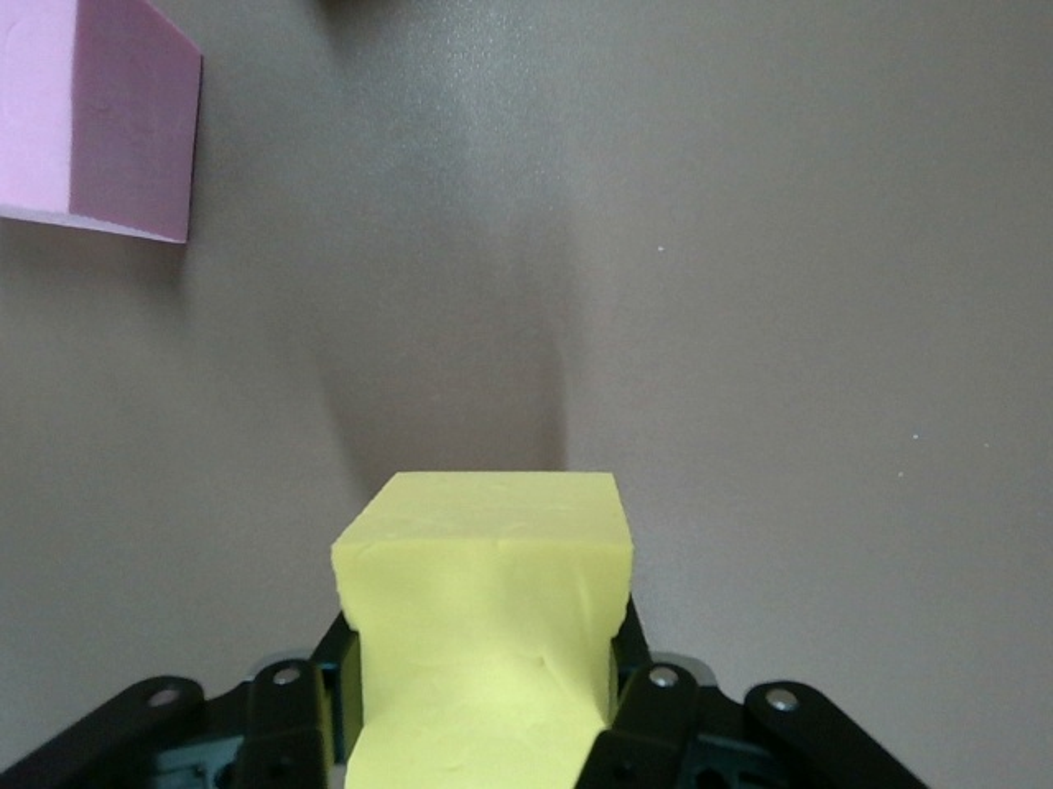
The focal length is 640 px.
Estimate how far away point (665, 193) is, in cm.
21.7
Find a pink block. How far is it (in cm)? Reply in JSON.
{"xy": [101, 74], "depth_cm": 15.5}
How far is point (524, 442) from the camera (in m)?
0.226
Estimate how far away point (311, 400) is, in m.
0.219
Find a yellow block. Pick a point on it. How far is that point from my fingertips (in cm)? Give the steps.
Where the fingertips would meet: pixel (491, 642), depth ≈ 16.4 cm
Yellow block: pixel (484, 582), depth ≈ 13.3 cm
Ahead = object depth − fingertip depth = 13.3 − 16.4 = -3.1 cm
Right of the fingertips ≈ 0.0 cm
Down from the fingertips ≈ -2.4 cm
Straight-line distance = √(ahead² + right² + down²) = √((-3.1)² + 0.0² + (-2.4)²) = 3.9 cm
